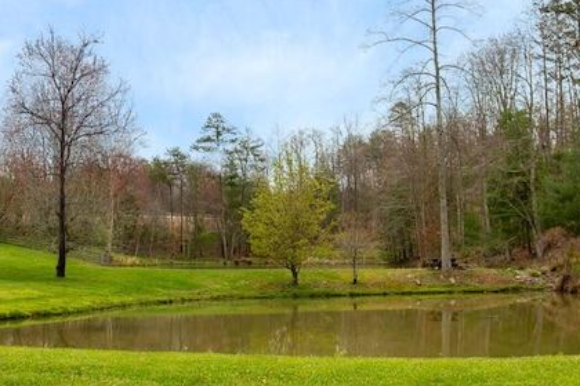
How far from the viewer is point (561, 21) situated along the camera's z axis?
31.1 metres

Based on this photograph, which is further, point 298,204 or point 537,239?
point 537,239

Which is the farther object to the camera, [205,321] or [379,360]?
[205,321]

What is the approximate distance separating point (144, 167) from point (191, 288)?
35993 millimetres

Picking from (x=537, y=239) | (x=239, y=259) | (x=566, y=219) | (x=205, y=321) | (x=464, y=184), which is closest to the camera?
(x=205, y=321)

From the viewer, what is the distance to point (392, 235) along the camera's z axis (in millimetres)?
42005

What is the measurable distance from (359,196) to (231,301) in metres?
35.0

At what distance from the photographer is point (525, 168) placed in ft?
103

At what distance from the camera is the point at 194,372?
25.6ft

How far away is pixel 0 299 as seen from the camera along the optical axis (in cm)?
1832

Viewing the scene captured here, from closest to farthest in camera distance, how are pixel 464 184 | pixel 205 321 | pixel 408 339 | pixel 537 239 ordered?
pixel 408 339
pixel 205 321
pixel 537 239
pixel 464 184

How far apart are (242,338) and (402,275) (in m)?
15.2

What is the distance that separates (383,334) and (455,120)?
23.3 metres

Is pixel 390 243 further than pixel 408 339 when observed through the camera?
Yes

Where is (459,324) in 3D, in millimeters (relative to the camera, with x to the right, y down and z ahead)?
(5082, 3964, 15686)

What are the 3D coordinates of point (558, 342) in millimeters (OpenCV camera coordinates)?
(6449, 3596, 12425)

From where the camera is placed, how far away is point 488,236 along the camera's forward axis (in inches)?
1350

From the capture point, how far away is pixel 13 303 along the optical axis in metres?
17.9

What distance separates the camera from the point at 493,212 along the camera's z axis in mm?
34373

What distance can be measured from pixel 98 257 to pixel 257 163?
19560mm

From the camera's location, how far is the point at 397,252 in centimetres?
4335

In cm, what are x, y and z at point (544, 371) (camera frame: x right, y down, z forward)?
(372, 261, 753)

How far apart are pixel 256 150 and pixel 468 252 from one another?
947 inches
